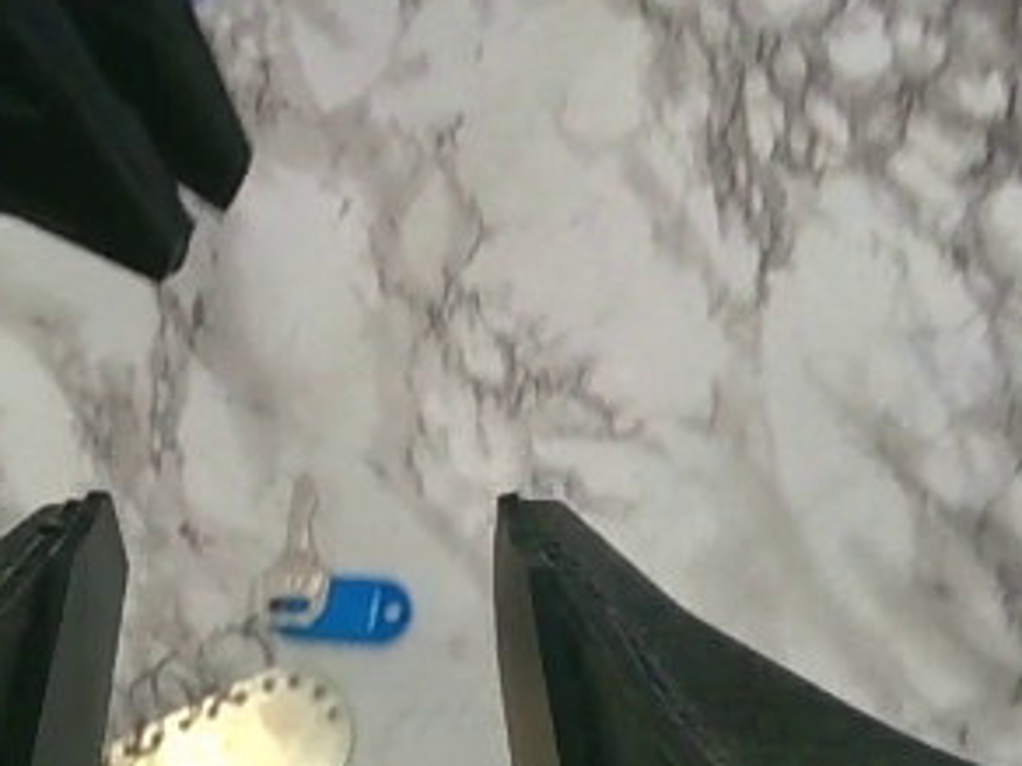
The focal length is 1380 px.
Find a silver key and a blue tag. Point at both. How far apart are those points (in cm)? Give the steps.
Silver key: pixel (292, 585), depth ~ 45.7 cm
Blue tag: pixel (369, 606), depth ~ 44.2 cm
Difference in the image plane ~ 2.6 cm
Depth difference = 45.7 - 44.2 = 1.5 cm
Distance = sqrt(difference in the image plane**2 + depth difference**2) = sqrt(2.6**2 + 1.5**2) = 3.0 cm
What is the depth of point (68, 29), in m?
0.22
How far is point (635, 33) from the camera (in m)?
0.52
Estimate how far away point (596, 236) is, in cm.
48.4
